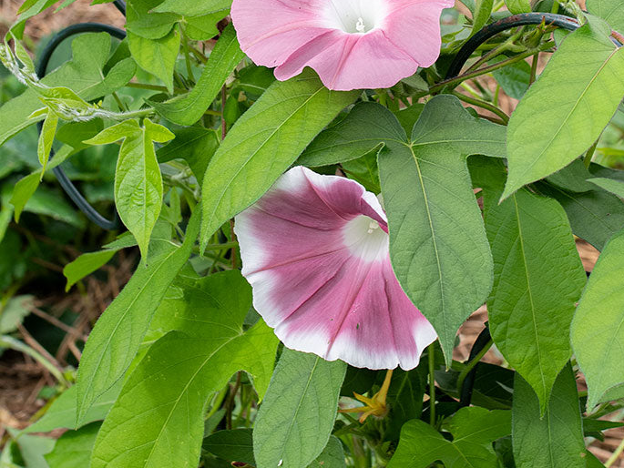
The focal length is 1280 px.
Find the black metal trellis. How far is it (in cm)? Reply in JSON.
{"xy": [450, 74], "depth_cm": 59.1}
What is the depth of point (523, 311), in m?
0.541
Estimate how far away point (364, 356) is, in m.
0.555
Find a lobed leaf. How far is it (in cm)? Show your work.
Location: (426, 202)
Opposite edges: (386, 109), (448, 362)
Size in the image = sqrt((448 - 386)^2 + (362 - 109)^2) = 260 px
True size ≈ 10.7 cm
Distance = focal length * true size / size in the image = 1280 * 10.7 / 260 = 52.7 cm
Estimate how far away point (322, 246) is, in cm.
57.1
